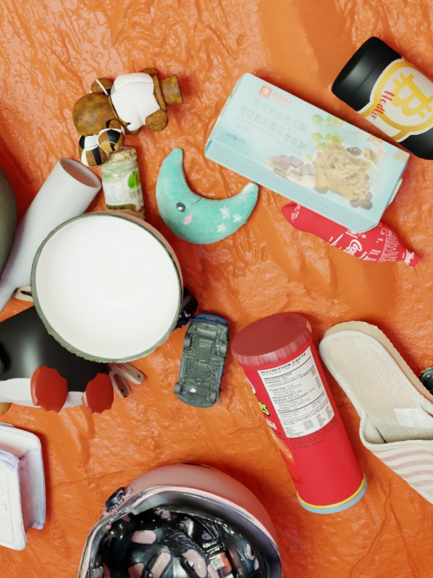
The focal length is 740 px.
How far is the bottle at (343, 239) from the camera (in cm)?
72.8
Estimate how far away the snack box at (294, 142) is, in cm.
68.7
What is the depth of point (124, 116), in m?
0.679
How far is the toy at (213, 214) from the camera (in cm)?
75.9
